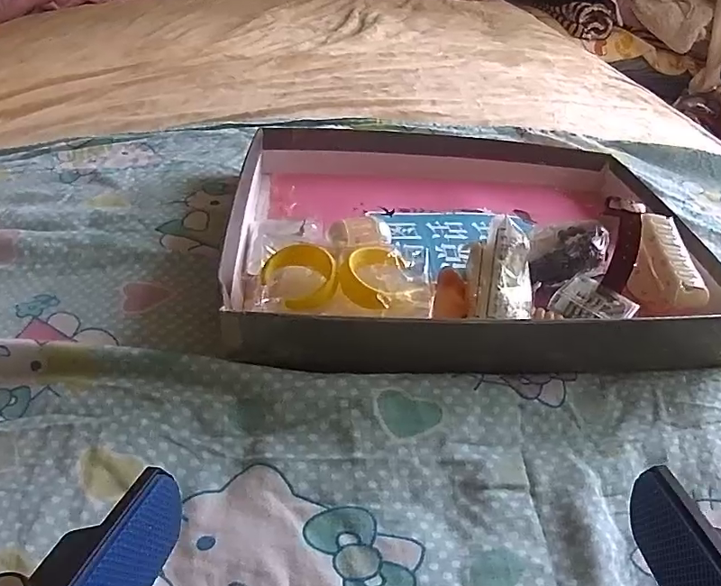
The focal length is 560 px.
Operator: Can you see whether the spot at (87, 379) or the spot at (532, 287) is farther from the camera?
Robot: the spot at (532, 287)
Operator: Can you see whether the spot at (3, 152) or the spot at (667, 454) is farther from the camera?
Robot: the spot at (3, 152)
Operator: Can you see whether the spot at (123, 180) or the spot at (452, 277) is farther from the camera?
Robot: the spot at (123, 180)
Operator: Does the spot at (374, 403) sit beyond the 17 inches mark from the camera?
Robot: no
